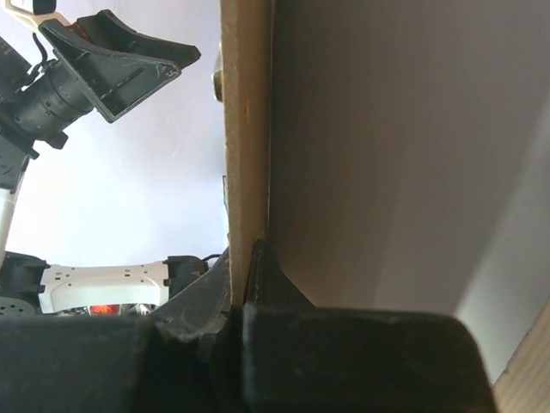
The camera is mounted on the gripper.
Question: What's the z-distance of point [140, 223] from the camera? Answer in a sentence.
Answer: The estimated depth of point [140, 223] from the camera is 92.4 cm.

Question: What's the z-distance of point [122, 237] from the camera? Answer in a sentence.
Answer: The estimated depth of point [122, 237] from the camera is 93.2 cm.

Question: What's the z-distance of point [426, 394] from the camera? Answer in a sentence.
Answer: The estimated depth of point [426, 394] from the camera is 3.0 cm.

Question: What's the z-distance of point [35, 314] from the camera? Answer in a sentence.
Answer: The estimated depth of point [35, 314] from the camera is 53.2 cm.

